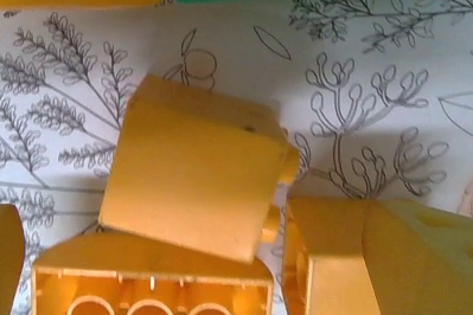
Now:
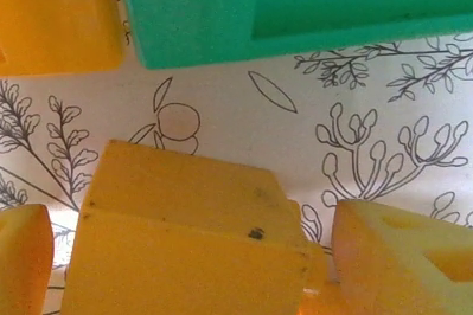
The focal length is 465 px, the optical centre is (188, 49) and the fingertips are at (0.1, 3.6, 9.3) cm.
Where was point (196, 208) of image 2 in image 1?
[209, 113]
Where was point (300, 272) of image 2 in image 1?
[279, 157]
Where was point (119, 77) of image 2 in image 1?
[156, 28]
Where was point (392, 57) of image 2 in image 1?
[366, 18]
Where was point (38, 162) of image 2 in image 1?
[94, 93]
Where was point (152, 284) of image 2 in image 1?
[174, 158]
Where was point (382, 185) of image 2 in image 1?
[359, 120]
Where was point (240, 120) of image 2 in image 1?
[246, 64]
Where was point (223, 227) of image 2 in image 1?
[226, 122]
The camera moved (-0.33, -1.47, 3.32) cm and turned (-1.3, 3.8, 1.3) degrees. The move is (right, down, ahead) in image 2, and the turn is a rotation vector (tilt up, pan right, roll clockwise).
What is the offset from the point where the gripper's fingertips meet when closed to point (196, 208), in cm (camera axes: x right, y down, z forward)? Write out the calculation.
Match in image 1: (209, 113)
Lens distortion: small
With the camera's turn undone = (209, 113) rotated by (1.3, -3.8, -1.3) degrees = (179, 102)
Shift in y = 102 − 208 = -106 px
Pixels from centre = 102 − 49 = 53 px
Depth = (focal length × move down − pixels from centre × move ahead) / shift = (465 × (-1.47) − 53 × 3.32) / (-106) = (-683.55 − 175.96) / (-106) = -859.51 / (-106) = 8.1 cm
Right of the camera = (x − centre x) × depth / focal length = (196 − 188) × 8.1 / 465 = 0.1 cm
Down from the camera = (y − centre y) × depth / focal length = (208 − 49) × 8.1 / 465 = 2.8 cm
From the fingertips = (right, down, depth) − fingertips = (0.1, 2.8, 8.1) − (0.1, 3.6, 9.3) = (0.0, -0.8, -1.2) cm
Is that point where the fingertips would close? maybe
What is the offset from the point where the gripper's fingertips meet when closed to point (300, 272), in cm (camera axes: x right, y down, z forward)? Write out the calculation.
Match in image 1: (279, 157)
Lens distortion: small
With the camera's turn undone = (279, 157) rotated by (1.3, -3.8, -1.3) degrees = (249, 143)
Shift in y = 143 − 272 = -129 px
Pixels from centre = 143 − 49 = 94 px
Depth = (focal length × move down − pixels from centre × move ahead) / shift = (465 × (-1.47) − 94 × 3.32) / (-129) = (-683.55 − 312.08) / (-129) = -995.63 / (-129) = 7.7 cm
Right of the camera = (x − centre x) × depth / focal length = (300 − 188) × 7.7 / 465 = 1.9 cm
Down from the camera = (y − centre y) × depth / focal length = (272 − 49) × 7.7 / 465 = 3.7 cm
From the fingertips = (right, down, depth) − fingertips = (1.9, 3.7, 7.7) − (0.1, 3.6, 9.3) = (1.8, 0.1, -1.6) cm
Is that point where the fingertips would close? yes
